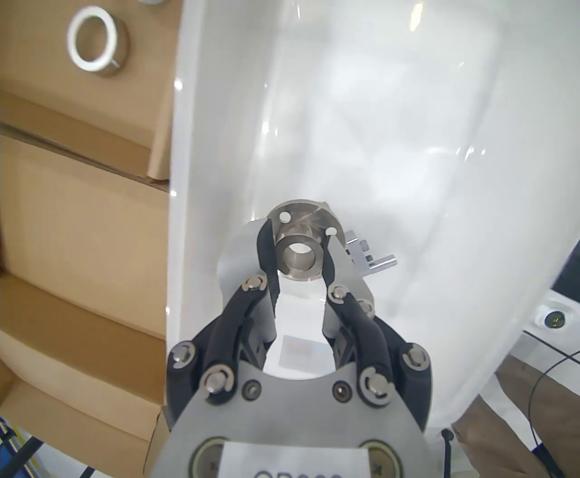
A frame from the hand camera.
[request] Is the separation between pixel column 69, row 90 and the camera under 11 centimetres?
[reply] No.
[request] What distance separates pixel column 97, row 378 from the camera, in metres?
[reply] 0.200
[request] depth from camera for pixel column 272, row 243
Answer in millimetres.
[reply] 125
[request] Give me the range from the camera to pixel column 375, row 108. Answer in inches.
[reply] 6.7
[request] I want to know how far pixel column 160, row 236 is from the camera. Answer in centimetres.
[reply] 21.3
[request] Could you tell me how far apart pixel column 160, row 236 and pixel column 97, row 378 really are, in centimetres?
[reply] 15.4
